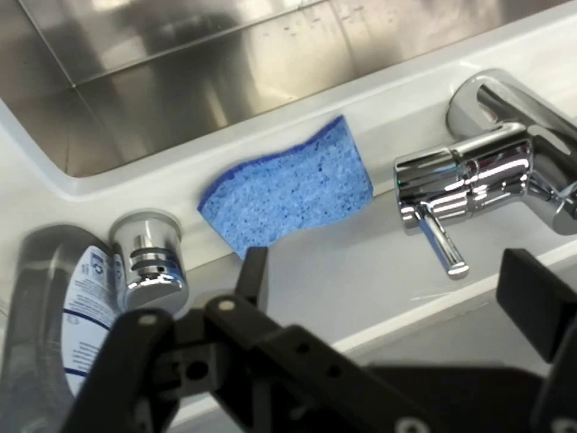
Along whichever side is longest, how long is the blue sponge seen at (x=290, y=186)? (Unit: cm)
10.7

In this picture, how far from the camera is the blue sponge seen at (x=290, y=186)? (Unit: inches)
11.4

